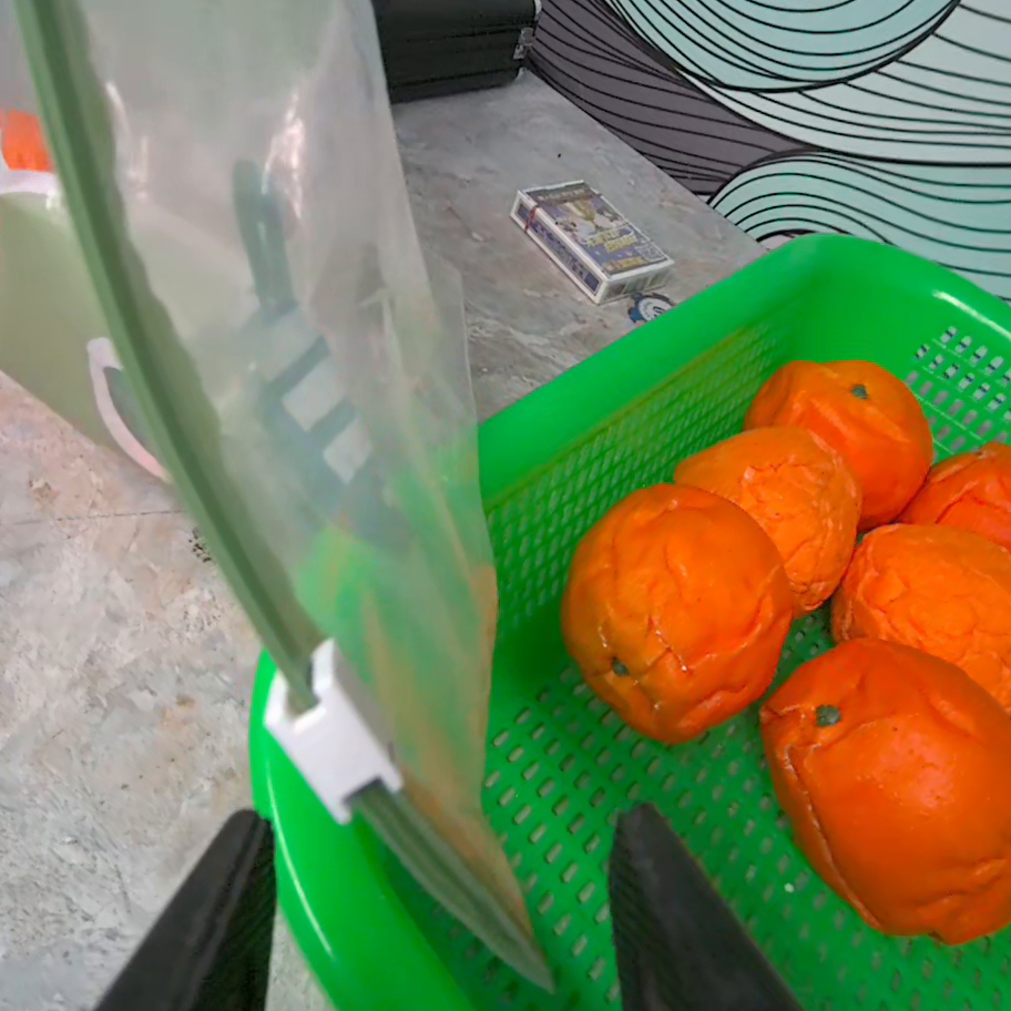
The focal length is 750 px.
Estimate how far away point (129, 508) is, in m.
0.275
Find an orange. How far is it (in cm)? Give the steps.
Position in the image: (905, 770)
Edges: (810, 861), (1010, 721)
Apparent size = √((1010 − 810)² + (861 − 721)²) = 244 px
Actual size ≈ 6.9 cm
Distance from the camera = focal length × actual size ÷ apparent size = 750 × 6.9 ÷ 244 = 21.2 cm
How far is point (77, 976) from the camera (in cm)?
18.7
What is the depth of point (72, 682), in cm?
23.1
